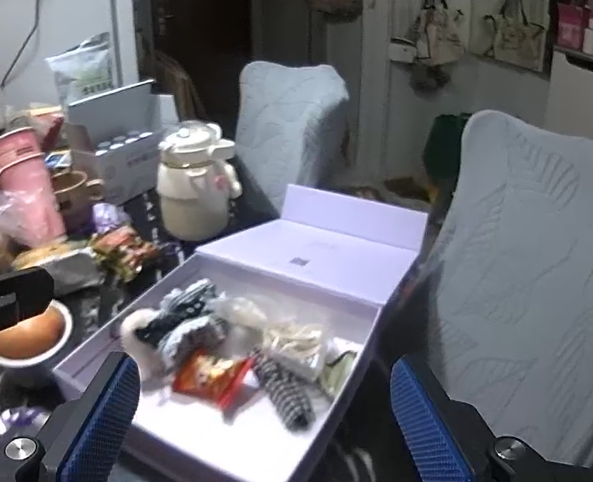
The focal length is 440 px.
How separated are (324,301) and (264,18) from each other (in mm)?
3707

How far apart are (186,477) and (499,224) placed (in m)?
0.50

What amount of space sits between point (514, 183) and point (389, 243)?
0.663 ft

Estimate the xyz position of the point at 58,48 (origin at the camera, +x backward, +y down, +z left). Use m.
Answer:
(-0.928, -0.494, 0.601)

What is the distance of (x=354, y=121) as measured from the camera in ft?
7.30

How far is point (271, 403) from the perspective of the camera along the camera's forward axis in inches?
15.06

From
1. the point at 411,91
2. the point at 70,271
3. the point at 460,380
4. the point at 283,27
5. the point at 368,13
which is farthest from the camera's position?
the point at 283,27

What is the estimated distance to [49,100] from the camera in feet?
3.20

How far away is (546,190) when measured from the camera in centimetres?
52.1

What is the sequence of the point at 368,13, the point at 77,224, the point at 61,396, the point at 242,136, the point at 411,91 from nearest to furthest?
the point at 61,396 < the point at 77,224 < the point at 242,136 < the point at 368,13 < the point at 411,91

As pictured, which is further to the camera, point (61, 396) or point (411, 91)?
point (411, 91)

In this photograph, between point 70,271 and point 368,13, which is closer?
point 70,271

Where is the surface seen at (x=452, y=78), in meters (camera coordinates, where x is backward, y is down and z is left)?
(-2.119, -0.854, -0.837)

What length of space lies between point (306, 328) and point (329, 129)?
1.173 ft

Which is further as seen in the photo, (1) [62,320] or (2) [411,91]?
(2) [411,91]

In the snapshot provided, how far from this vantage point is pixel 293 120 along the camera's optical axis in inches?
31.70

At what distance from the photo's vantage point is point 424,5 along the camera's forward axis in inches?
73.85

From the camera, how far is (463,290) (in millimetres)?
609

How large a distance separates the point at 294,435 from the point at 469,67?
228.9 centimetres

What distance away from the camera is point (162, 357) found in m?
0.37

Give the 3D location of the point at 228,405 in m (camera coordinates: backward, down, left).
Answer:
(-0.378, 0.149, 0.060)

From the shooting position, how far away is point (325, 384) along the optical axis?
382mm

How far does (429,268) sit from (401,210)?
11.5 cm
